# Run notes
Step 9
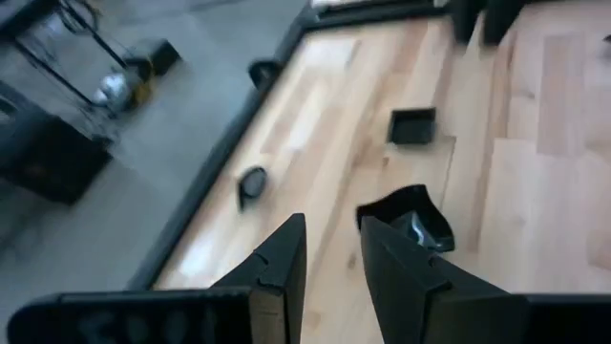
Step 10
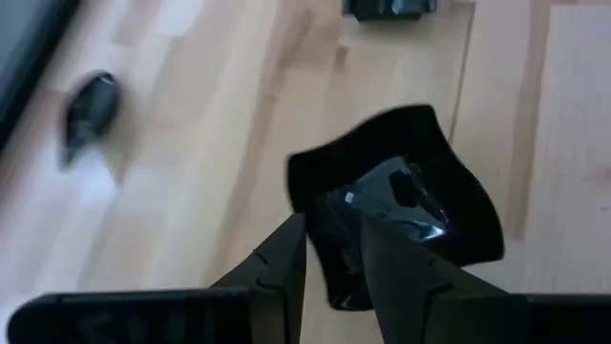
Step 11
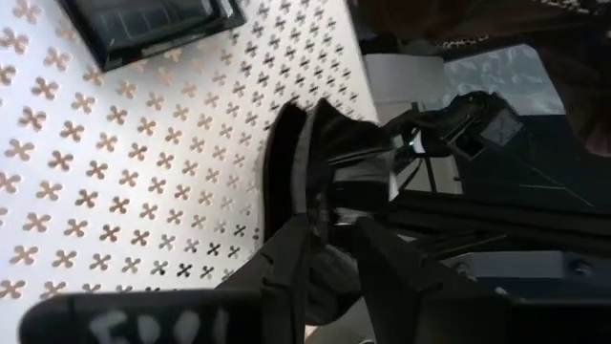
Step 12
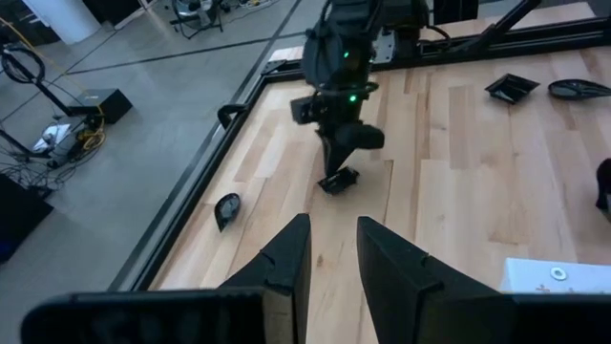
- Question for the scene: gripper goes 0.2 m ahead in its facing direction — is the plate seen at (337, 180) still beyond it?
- Yes.
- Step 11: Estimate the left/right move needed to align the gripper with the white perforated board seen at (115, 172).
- Left 0.085 m.
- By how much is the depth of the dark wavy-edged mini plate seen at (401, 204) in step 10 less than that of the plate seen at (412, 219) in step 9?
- 0.188 m.
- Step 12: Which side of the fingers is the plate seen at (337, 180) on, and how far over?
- Right 0.036 m.
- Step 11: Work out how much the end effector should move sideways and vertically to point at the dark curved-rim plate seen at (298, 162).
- Left 0.014 m, then up 0.015 m.
